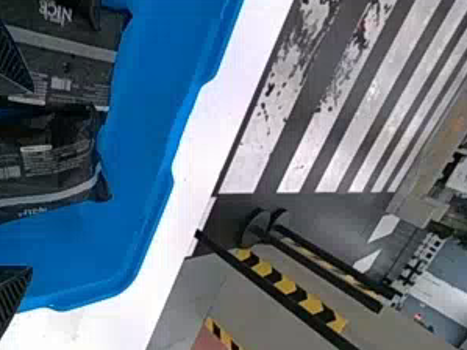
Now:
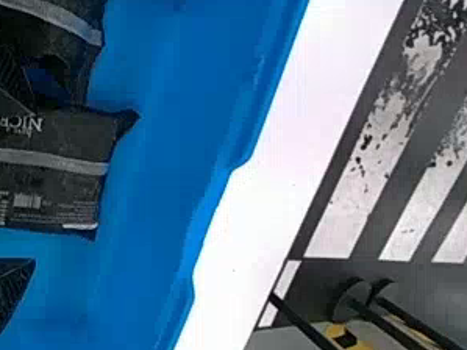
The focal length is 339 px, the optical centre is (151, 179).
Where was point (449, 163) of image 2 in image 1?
[329, 109]
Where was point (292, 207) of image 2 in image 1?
[228, 127]
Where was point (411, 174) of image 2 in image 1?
[302, 118]
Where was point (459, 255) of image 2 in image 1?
[334, 185]
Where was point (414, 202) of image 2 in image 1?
[304, 142]
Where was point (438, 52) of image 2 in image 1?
[326, 10]
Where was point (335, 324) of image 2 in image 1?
[242, 249]
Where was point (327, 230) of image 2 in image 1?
[238, 168]
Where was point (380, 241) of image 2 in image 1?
[278, 176]
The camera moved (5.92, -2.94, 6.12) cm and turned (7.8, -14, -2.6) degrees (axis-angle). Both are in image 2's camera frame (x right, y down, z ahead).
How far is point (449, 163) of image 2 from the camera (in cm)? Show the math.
Same point in image 1: (329, 109)
Lens distortion: small
Corrected for the turn = (329, 109) rotated by (-7.8, 14, 2.6) degrees = (451, 159)
Parallax in y = 159 - 163 = -4 px, too small to triangulate
Depth by eye ≈ 200.5 cm
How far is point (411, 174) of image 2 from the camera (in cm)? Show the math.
Same point in image 1: (302, 118)
Lens distortion: small
Corrected for the turn = (302, 118) rotated by (-7.8, 14, 2.6) degrees = (415, 169)
Parallax in y = 169 - 174 = -5 px, too small to triangulate
Depth by eye ≈ 187.5 cm
